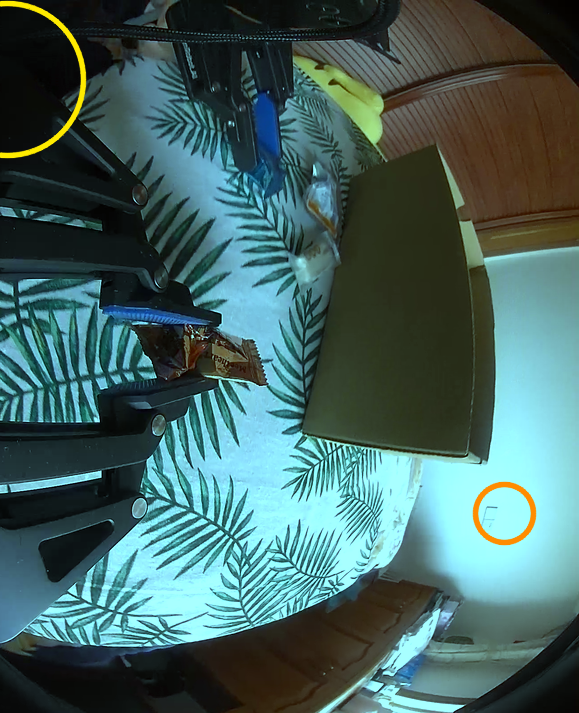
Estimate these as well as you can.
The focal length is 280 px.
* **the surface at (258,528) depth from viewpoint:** 0.168 meters.
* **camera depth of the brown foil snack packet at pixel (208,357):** 0.107 meters.
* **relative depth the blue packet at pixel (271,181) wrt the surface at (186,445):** 0.025 meters.
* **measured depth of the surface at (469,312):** 0.135 meters.
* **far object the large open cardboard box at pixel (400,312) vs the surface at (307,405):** The surface at (307,405).
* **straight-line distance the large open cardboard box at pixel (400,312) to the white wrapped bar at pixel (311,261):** 0.077 meters.
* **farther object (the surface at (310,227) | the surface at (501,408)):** The surface at (501,408).
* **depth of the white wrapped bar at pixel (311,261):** 0.201 meters.
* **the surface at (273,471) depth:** 0.182 meters.
